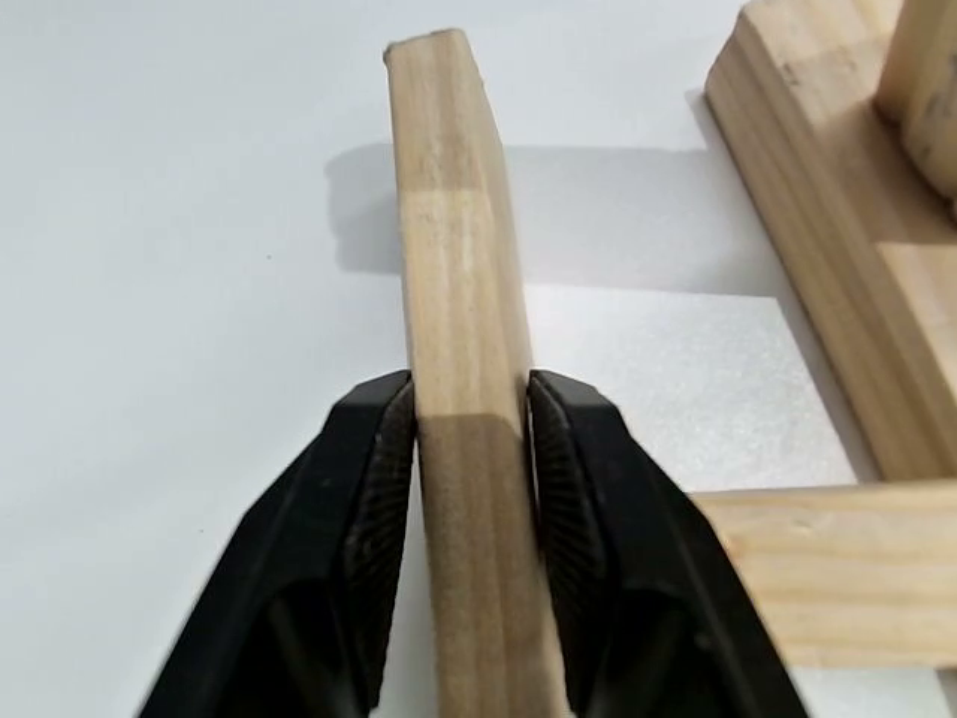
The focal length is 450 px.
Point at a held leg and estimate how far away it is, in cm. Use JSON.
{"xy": [450, 225], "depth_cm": 9.7}
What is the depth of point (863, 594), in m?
0.08
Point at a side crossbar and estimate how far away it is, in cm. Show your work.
Position in the image: (800, 569)
Edges: (824, 488), (824, 666)
Span in pixels = 666 - 488 = 178 px
Real span ~ 3.0 cm
Distance = focal length * real span / span in pixels = 450 * 3.0 / 178 = 7.6 cm
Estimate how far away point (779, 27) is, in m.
0.10
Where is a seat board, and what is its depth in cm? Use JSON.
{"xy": [830, 225], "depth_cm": 9.8}
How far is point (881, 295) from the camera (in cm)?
9.0
